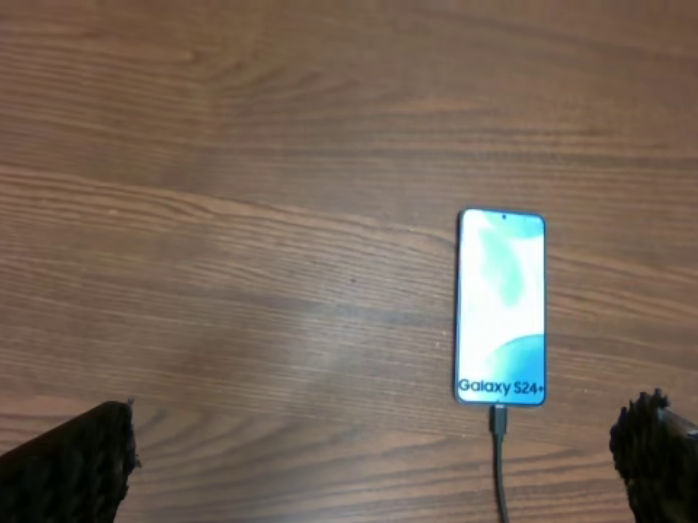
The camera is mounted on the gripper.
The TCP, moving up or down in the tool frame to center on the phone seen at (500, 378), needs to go 17.4 cm down.
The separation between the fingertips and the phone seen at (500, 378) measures 30.4 cm.
